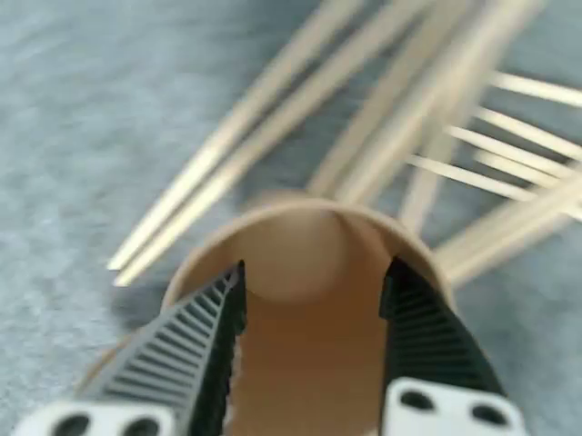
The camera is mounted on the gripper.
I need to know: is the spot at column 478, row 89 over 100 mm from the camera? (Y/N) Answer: Y
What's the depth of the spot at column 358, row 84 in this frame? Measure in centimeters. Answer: ~17.6 cm
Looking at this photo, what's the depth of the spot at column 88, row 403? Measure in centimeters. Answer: ~7.5 cm
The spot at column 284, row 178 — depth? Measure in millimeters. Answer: ~190 mm
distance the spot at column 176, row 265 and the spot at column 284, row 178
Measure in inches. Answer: ~2.8 in
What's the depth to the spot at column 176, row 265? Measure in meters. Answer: ~0.207 m
